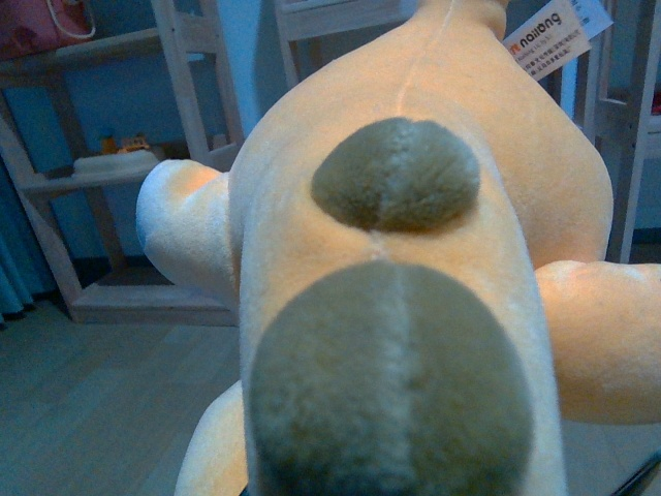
I need to know which of the spot at [350, 346] and the spot at [189, 34] is farther from the camera.
the spot at [189, 34]

Find the depth of the spot at [538, 428]. I need it in centimetres.
6.5 cm

Distance from the spot at [189, 34] to the spot at [449, 292], in centimetres?
107.7 cm

the spot at [449, 292] or the spot at [580, 318] nearer to camera
the spot at [449, 292]

What distance is the spot at [400, 436] from the camera at, in centimetres?
5.6 cm

